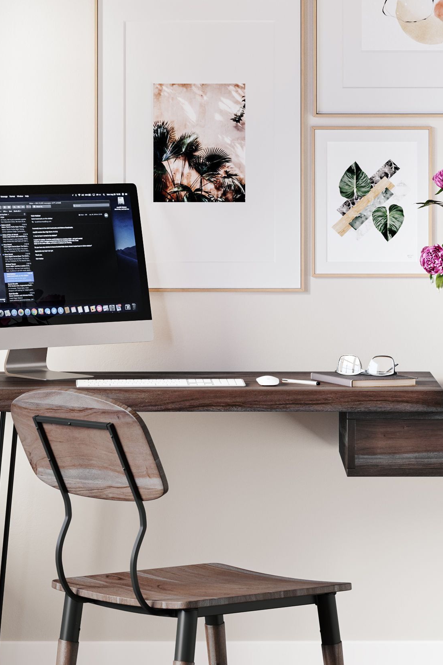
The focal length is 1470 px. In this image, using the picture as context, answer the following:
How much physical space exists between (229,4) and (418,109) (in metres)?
0.56

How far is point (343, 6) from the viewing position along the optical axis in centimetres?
383

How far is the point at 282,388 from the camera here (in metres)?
3.44

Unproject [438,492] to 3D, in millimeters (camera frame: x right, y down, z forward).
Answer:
(578, 426, 3887)

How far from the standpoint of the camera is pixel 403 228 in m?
3.86

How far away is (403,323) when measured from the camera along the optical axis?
12.7ft

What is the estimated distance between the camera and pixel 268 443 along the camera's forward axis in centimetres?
390

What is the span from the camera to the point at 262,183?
385cm

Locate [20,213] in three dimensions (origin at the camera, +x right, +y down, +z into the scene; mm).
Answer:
(-494, -291, 3611)

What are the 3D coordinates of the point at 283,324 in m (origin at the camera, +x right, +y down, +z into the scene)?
(0.16, -0.02, 3.88)

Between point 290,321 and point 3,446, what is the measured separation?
0.82 metres

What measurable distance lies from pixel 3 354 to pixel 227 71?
96 centimetres

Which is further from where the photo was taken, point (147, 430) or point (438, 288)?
point (438, 288)

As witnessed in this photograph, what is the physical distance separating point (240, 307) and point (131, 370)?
333 mm

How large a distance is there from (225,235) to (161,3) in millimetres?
626

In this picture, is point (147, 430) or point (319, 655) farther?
point (319, 655)

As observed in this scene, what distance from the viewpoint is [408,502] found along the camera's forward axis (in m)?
3.89

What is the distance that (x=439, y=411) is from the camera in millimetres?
3417

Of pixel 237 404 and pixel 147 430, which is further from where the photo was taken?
pixel 237 404

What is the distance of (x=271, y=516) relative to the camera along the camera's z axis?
12.8 feet

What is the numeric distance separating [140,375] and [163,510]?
0.41 meters
